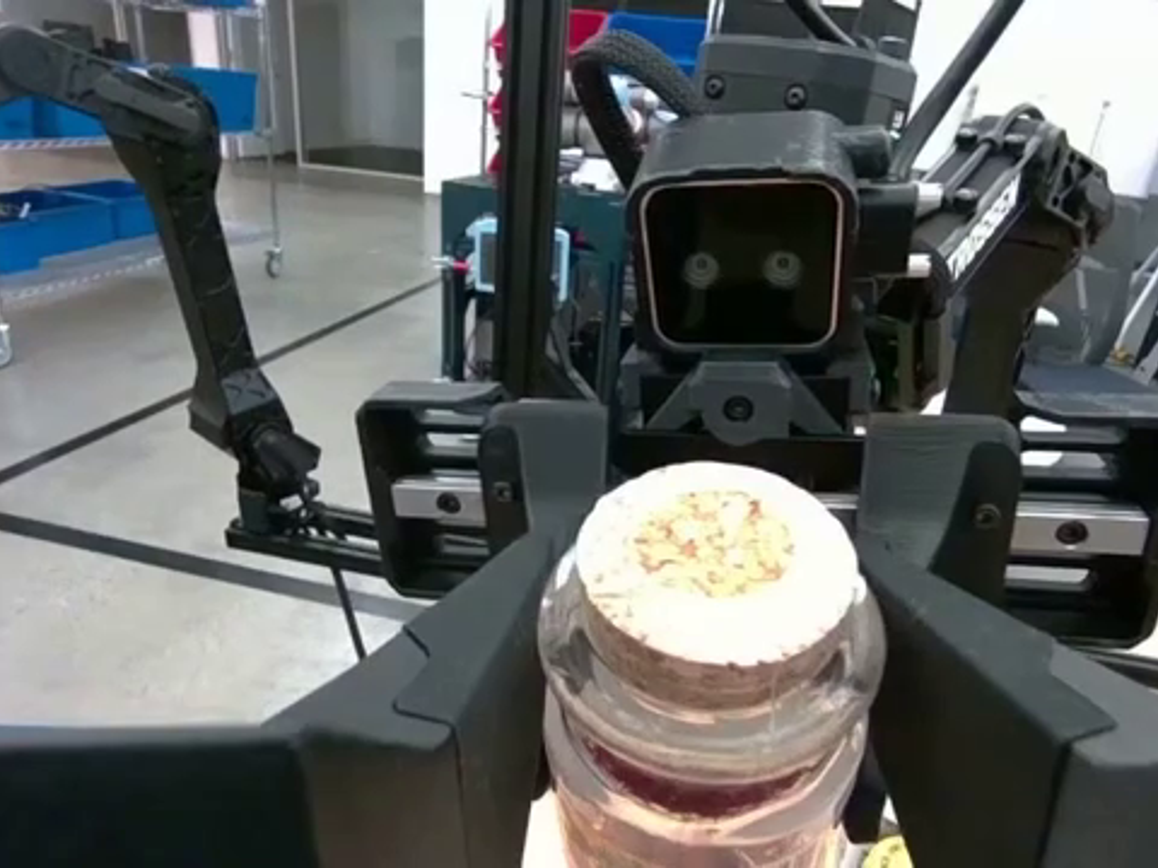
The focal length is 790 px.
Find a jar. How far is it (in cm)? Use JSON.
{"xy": [710, 630], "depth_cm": 7.5}
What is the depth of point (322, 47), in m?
5.610
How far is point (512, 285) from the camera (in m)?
0.595
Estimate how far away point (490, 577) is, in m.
0.090
